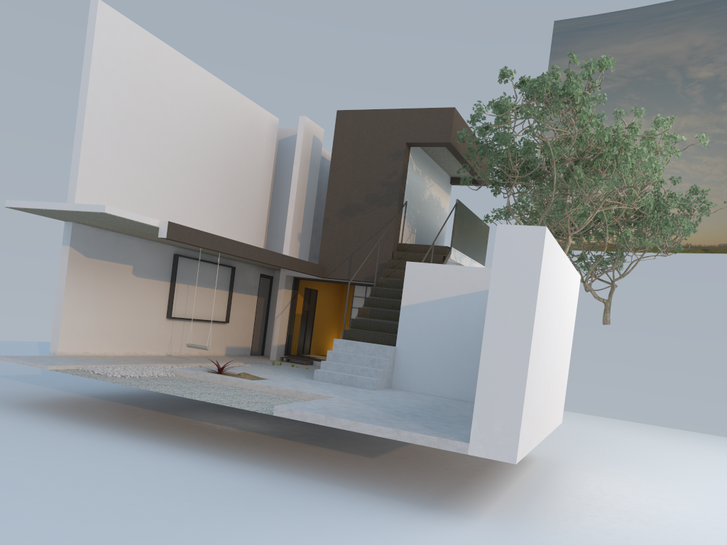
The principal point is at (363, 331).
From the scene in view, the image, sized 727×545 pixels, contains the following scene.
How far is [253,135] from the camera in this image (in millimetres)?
14352

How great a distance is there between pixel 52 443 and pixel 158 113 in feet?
22.5

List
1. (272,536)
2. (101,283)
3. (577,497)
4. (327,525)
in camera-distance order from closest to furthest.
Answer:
(272,536) → (327,525) → (577,497) → (101,283)

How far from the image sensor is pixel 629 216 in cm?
1681

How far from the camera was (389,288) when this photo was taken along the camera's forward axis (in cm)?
1262

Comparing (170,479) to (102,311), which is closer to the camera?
(170,479)

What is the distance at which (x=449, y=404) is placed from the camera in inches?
377

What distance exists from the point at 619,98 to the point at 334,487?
837 inches

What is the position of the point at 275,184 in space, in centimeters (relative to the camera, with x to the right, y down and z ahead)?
(-225, -376, 1596)

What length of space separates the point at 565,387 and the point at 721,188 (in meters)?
14.8

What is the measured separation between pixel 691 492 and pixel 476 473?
323 centimetres

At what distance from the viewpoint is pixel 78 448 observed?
724cm

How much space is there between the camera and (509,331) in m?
6.25

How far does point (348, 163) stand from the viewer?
13888mm

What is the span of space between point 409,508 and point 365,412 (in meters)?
1.52

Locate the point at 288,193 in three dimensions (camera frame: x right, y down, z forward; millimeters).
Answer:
(-1887, -3487, 15791)

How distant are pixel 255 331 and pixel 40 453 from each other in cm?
880

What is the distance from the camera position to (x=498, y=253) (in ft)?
20.7

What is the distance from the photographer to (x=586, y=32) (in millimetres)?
23669

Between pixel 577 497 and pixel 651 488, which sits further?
pixel 651 488

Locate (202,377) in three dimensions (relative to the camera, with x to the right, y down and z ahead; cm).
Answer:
(-249, 72, 971)

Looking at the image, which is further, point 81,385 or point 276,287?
point 276,287

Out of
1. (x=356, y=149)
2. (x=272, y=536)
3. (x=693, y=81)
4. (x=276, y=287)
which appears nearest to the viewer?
(x=272, y=536)
